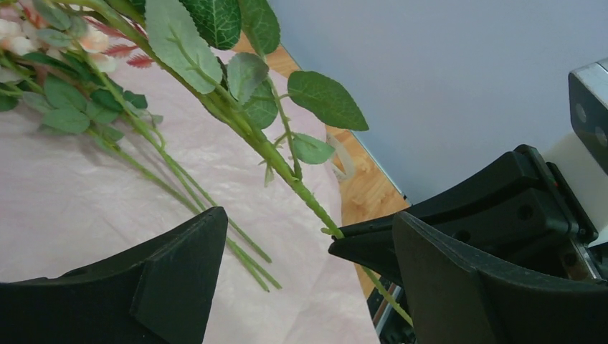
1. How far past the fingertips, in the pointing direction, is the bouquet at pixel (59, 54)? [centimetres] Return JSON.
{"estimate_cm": 23.8}
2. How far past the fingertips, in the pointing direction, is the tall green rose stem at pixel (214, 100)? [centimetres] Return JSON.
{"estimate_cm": 2.9}
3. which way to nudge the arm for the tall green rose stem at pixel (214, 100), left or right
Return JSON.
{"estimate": "left"}
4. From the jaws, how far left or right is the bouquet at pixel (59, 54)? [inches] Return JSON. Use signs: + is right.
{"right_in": -11.2}
